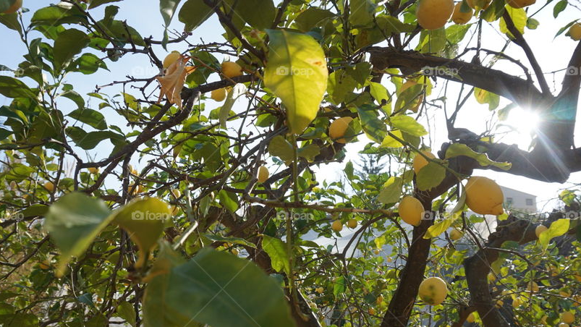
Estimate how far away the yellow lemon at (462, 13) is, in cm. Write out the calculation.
Opposite edges: (452, 21), (470, 6)
True size ≈ 5.2 cm
Size in the image = √((470 − 452)² + (21 − 6)²) = 23 px
Focal length ≈ 400 px
Depth = focal length × true size / size in the image = 400 × 5.2 / 23 = 90.4 cm
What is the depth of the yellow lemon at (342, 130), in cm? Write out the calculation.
Opposite edges: (340, 117), (340, 143)
True size ≈ 5.3 cm
Size in the image = 143 − 117 = 26 px
Depth = focal length × true size / size in the image = 400 × 5.3 / 26 = 81.5 cm
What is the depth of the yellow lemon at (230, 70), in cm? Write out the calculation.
Opposite edges: (221, 69), (242, 69)
True size ≈ 4.4 cm
Size in the image = 242 − 221 = 21 px
Depth = focal length × true size / size in the image = 400 × 4.4 / 21 = 83.8 cm
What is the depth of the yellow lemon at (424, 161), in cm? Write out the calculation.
Opposite edges: (414, 172), (434, 154)
True size ≈ 4.8 cm
Size in the image = √((434 − 414)² + (172 − 154)²) = 27 px
Depth = focal length × true size / size in the image = 400 × 4.8 / 27 = 71.1 cm
